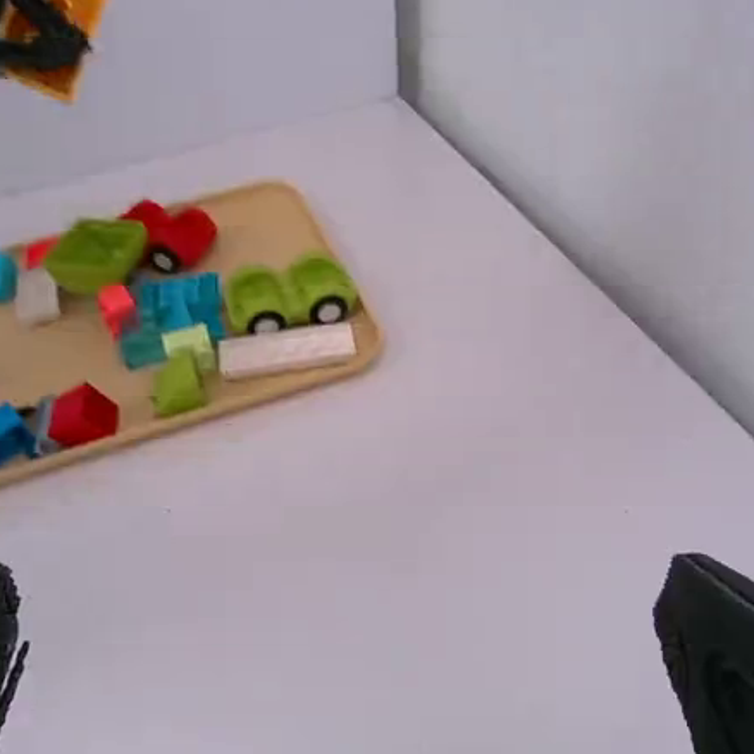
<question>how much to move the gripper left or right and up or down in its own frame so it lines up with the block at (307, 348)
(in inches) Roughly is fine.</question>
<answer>Left by 1 in, down by 5 in.</answer>
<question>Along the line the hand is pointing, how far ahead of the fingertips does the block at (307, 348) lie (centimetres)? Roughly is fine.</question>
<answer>36 cm.</answer>
